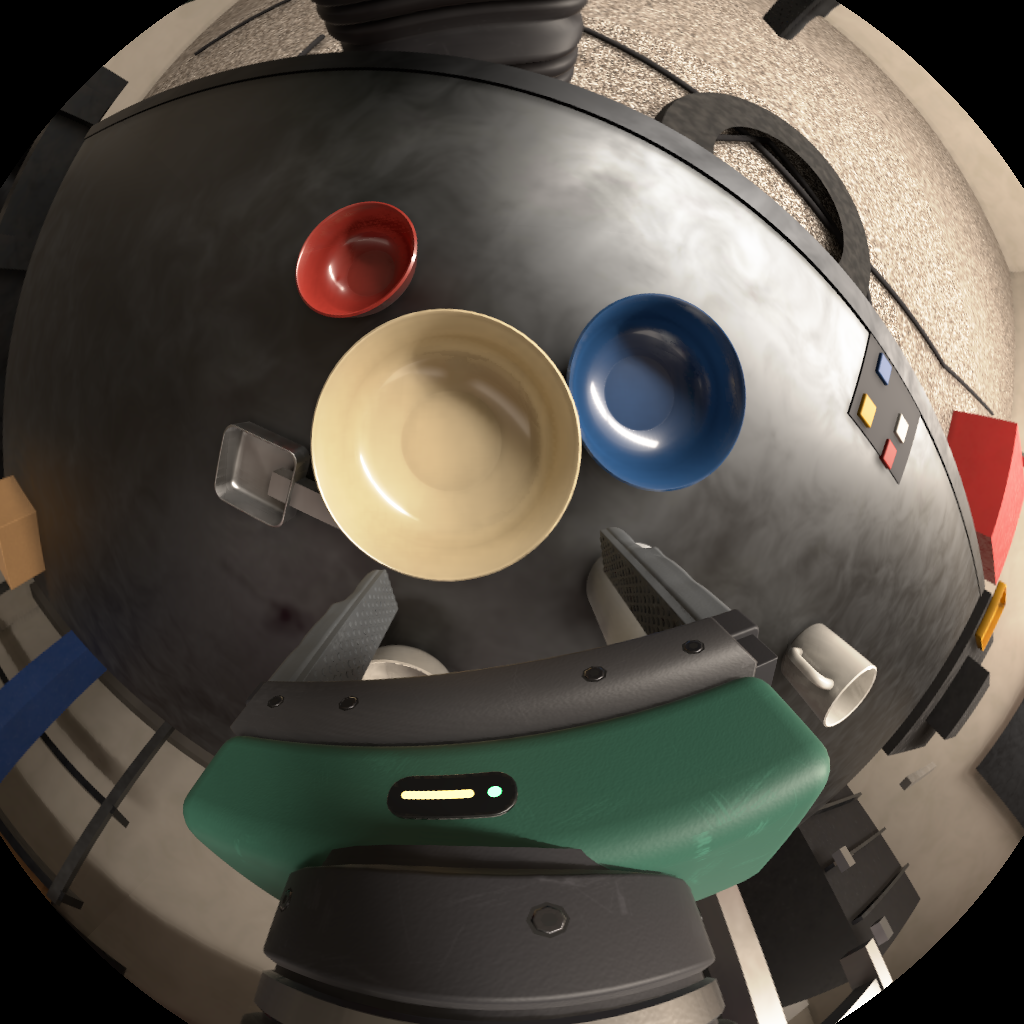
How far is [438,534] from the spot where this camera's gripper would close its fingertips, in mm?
67

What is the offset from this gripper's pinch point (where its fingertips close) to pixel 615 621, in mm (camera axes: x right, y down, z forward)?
(68, 32, 15)

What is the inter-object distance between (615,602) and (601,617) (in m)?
0.019

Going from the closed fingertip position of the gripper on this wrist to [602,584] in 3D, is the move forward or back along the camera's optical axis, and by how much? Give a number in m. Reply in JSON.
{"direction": "forward", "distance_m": 0.052}

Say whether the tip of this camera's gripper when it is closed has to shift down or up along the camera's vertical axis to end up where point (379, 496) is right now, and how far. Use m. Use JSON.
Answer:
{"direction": "up", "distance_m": 0.041}

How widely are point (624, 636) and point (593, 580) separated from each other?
0.072 meters

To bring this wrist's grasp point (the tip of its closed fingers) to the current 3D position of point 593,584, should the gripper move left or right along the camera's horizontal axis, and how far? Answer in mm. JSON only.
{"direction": "right", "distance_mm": 66}

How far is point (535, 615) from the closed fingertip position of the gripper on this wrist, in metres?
0.111

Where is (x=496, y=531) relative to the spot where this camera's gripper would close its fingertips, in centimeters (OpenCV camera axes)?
(-0.1, -1.8, 4.7)

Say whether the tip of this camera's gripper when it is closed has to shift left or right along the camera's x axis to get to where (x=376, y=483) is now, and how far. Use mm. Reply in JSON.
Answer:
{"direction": "left", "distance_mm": 80}

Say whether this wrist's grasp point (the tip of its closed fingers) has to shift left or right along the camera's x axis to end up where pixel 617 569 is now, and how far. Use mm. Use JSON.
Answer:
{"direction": "right", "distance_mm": 55}

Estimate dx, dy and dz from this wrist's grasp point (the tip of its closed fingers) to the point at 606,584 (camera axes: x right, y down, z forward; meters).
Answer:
(0.070, 0.017, 0.046)

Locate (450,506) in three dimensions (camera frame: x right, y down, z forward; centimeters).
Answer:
(-4.1, -0.4, 23.9)

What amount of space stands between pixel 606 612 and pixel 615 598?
0.011 meters

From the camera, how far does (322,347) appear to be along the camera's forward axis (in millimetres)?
215

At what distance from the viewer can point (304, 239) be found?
188 millimetres

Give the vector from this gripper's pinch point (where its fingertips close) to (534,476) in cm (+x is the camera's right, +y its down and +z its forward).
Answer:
(2.3, -5.3, 4.4)

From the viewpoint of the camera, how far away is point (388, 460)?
22.9cm

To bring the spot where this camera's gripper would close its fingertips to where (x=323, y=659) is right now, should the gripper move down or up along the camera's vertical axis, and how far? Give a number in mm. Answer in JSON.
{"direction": "down", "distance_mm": 19}

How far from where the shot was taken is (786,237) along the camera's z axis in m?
0.185
